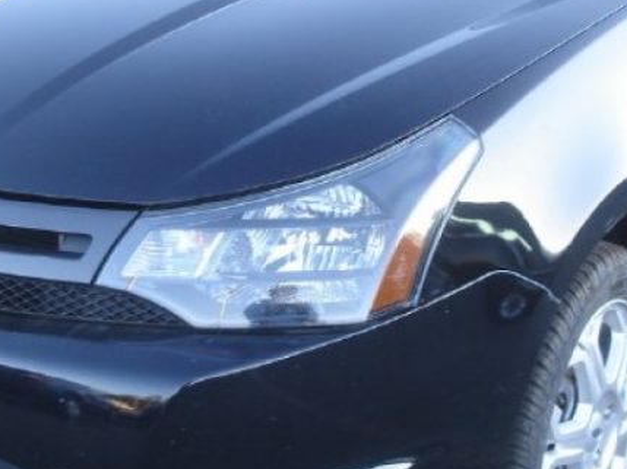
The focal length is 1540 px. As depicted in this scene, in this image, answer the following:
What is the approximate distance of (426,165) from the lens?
2409mm

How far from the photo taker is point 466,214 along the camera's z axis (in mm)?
2417

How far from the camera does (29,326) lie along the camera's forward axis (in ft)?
7.57

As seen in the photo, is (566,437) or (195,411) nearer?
(195,411)

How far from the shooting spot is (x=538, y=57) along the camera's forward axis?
270cm

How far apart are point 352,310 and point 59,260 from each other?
0.45 m

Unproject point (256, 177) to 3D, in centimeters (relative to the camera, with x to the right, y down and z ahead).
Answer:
(-9, -9, 238)

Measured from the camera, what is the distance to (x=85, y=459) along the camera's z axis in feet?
7.49

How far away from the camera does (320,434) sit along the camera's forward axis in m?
2.29

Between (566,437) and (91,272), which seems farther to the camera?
(566,437)

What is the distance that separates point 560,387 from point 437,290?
1.45 feet

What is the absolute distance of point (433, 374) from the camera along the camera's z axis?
2367 mm

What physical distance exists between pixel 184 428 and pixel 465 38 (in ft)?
3.09

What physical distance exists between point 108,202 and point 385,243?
0.43 m

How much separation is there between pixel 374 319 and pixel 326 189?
8.6 inches

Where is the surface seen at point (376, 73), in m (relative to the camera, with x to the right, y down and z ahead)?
(0.11, -0.28, 2.64)

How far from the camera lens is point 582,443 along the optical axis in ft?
9.32

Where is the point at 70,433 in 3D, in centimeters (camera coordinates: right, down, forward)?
(-36, 29, 227)

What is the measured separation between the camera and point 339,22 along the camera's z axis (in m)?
2.88

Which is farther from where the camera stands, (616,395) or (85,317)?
(616,395)

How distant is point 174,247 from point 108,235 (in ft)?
0.34
